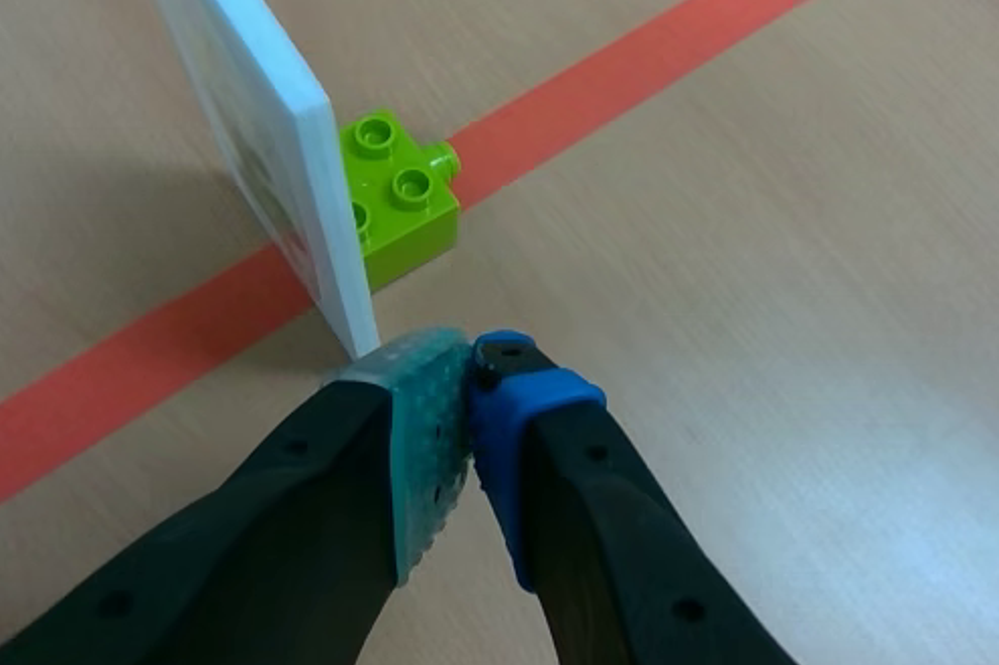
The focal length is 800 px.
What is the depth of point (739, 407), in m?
0.195
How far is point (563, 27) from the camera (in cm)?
23.0
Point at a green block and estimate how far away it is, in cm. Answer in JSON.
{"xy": [405, 205], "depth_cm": 18.0}
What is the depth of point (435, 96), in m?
0.219
